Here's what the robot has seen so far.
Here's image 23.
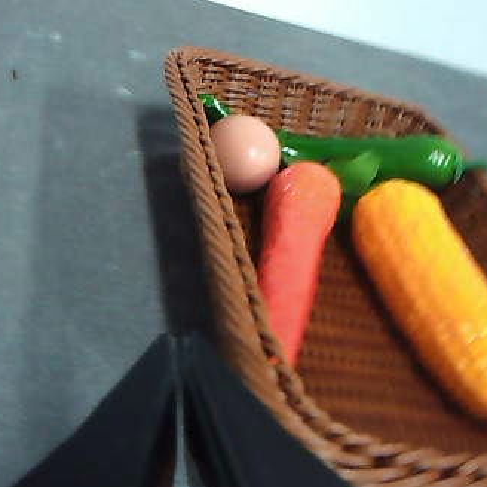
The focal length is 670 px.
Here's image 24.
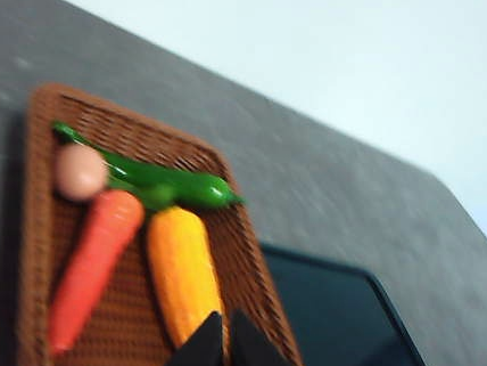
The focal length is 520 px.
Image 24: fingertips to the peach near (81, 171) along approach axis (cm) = 27.9
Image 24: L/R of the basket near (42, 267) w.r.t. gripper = left
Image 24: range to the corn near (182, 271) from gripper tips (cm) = 26.0
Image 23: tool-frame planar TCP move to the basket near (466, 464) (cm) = 8.7 to the right, then 8.1 down
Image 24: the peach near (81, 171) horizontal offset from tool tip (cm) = 11.4 to the left
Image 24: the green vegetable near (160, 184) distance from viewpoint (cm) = 44.9
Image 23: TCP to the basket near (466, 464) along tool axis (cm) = 6.0
